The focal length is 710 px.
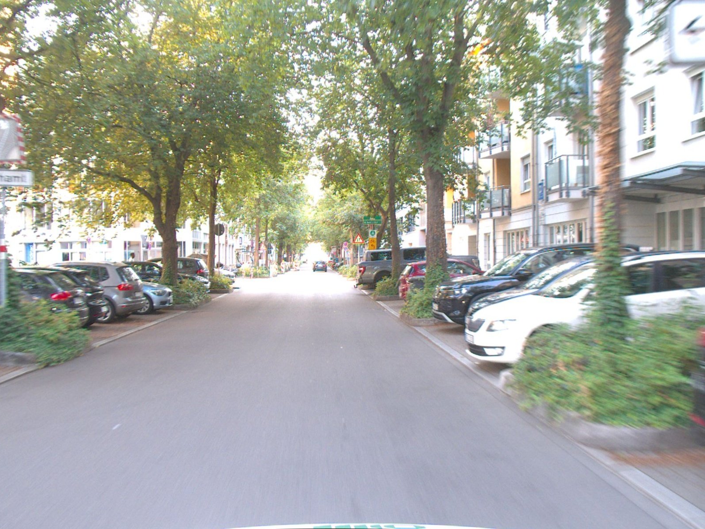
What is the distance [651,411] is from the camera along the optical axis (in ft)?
19.8

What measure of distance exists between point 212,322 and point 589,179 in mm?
13122

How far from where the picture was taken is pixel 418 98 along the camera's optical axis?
17248 mm

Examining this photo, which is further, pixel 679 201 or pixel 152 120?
pixel 679 201

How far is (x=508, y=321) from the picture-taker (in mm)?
9867

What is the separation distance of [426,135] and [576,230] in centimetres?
957

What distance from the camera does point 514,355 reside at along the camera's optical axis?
9.69 m

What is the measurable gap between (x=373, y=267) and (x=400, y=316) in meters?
12.8

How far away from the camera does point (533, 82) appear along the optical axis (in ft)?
33.0

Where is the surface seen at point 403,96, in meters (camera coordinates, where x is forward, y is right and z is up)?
(17.84, 1.28, 4.00)

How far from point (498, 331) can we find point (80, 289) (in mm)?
9014

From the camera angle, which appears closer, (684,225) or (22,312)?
(22,312)

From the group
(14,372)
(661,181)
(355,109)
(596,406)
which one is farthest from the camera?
(355,109)

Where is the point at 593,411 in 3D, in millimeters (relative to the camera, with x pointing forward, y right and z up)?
(6334, 2123, -1234)

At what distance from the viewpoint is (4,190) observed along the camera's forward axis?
1094 cm

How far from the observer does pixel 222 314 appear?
21.0 meters

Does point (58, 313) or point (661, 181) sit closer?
point (58, 313)

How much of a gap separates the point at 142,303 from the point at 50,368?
8.68m

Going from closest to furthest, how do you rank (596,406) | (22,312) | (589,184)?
(596,406), (22,312), (589,184)

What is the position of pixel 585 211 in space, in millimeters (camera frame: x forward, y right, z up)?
(24044, 7799, 1695)

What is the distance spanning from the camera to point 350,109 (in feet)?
98.0

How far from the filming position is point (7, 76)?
42.1ft

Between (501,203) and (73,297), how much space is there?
76.4ft
